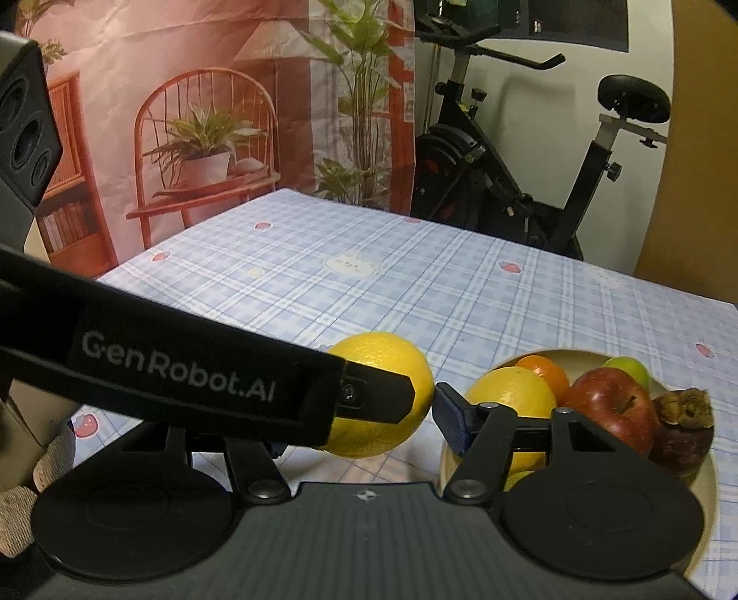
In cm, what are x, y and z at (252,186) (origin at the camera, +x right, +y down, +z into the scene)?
(-31.7, -34.6, 90.3)

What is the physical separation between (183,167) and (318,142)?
401 mm

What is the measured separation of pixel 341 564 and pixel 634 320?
377mm

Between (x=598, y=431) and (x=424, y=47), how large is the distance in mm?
1664

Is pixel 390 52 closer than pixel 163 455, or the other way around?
pixel 163 455

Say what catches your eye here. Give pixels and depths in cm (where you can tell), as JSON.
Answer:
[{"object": "bowl", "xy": [705, 484]}, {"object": "red apple", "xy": [608, 410], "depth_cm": 13.0}]

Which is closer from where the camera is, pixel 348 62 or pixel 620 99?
pixel 620 99

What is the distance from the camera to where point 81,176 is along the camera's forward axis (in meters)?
0.600

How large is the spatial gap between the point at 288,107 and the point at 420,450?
94.3cm

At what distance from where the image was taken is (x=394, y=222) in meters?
0.480

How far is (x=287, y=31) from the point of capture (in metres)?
0.703

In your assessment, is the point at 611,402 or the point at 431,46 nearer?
the point at 611,402

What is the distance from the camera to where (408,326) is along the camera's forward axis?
0.284m

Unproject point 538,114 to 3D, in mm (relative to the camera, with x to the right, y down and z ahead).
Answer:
(640, -716, 1017)

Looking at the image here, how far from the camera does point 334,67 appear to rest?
2.726ft

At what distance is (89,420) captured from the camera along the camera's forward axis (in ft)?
0.633

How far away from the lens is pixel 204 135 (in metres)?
0.753

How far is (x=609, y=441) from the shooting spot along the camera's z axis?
2.43 inches
